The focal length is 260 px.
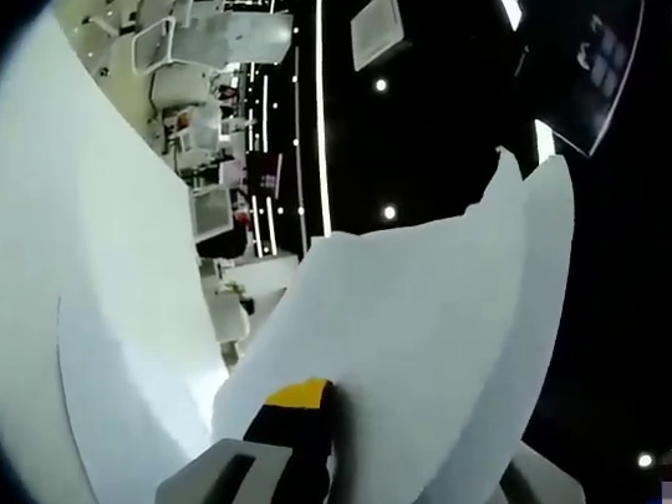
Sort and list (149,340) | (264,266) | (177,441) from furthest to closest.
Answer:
1. (264,266)
2. (149,340)
3. (177,441)

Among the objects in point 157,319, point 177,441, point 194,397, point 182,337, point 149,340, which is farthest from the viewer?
point 182,337

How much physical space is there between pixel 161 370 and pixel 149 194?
0.756 feet

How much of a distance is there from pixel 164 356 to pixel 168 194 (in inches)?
13.26

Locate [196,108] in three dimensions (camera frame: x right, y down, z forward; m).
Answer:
(-1.795, -1.775, 2.581)

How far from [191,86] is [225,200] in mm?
1826

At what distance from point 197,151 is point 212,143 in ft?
0.728

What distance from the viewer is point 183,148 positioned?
9.137ft

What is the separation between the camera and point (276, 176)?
2.825 m

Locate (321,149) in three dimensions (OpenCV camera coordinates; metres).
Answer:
(-0.259, -1.665, 4.071)

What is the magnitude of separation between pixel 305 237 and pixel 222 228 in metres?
3.947

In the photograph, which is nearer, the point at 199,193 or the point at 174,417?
the point at 174,417

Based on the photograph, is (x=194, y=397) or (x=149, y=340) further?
(x=194, y=397)

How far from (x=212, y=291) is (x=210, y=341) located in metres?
2.190

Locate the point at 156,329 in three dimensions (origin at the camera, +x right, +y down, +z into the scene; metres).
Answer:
(-0.206, 0.083, 0.235)

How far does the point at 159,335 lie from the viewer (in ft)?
0.797

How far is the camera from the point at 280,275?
19.861 feet

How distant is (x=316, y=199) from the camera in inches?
203.46

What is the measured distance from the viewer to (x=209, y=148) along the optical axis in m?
3.008

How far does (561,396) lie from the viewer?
1.385 meters

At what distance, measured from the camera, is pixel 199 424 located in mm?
258

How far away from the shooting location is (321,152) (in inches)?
161.01

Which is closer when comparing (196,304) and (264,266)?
(196,304)
